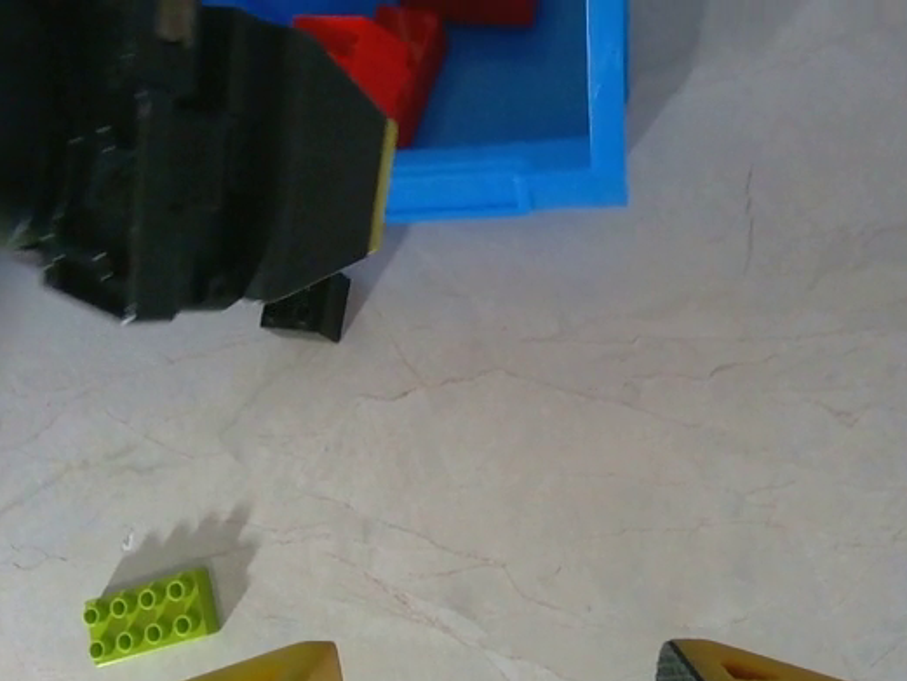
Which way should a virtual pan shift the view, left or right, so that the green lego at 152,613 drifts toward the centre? left
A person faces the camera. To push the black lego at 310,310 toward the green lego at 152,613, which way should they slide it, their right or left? right
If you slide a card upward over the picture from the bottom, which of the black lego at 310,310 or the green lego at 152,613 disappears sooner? the green lego
